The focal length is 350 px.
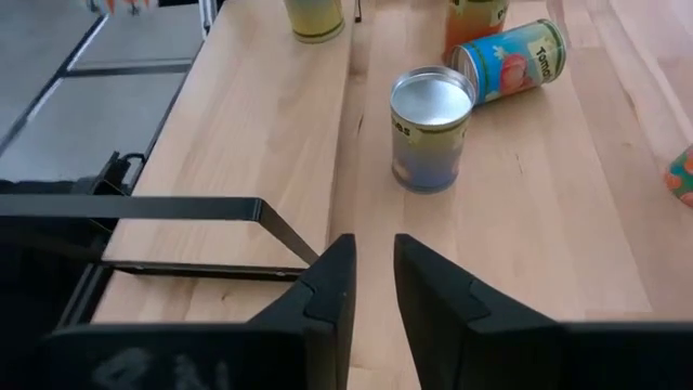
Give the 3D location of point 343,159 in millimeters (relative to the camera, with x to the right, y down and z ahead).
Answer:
(-2, -39, 384)

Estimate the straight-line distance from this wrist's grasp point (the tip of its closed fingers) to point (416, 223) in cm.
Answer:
22.9

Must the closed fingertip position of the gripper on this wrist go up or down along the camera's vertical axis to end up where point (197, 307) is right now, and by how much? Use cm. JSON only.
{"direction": "down", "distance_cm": 8.2}

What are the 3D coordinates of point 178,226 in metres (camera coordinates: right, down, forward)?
(-0.148, 0.028, 0.310)

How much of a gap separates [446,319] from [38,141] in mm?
2217

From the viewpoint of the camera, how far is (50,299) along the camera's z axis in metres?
0.444

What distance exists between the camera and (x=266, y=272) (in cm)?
28.5

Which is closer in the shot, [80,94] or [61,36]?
[80,94]

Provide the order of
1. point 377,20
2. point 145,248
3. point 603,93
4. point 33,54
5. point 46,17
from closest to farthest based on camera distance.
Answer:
point 145,248 < point 603,93 < point 377,20 < point 33,54 < point 46,17

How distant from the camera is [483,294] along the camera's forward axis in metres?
0.068

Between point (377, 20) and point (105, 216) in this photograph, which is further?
point (377, 20)

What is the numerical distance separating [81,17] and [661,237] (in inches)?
122.27

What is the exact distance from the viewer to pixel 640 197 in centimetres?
31.5

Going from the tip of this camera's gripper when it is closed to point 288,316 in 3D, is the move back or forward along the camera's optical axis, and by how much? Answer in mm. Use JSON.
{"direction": "back", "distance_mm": 50}

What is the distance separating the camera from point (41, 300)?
17.45 inches

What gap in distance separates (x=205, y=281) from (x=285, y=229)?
0.188m

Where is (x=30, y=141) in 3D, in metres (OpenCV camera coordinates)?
(-1.524, -0.261, 1.684)

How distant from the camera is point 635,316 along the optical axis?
26.4 centimetres

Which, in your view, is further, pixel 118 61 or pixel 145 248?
pixel 118 61

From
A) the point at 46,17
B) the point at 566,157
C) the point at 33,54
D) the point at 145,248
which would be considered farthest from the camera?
the point at 46,17

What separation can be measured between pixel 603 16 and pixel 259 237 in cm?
51.2

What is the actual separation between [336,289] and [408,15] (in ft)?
1.744

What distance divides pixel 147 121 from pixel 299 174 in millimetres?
1622

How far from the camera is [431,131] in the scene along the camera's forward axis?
0.272m

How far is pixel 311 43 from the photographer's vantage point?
425 mm

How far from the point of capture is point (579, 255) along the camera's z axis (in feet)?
0.967

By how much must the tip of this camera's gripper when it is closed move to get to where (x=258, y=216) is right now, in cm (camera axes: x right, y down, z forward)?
(-4.8, -1.0, 4.0)
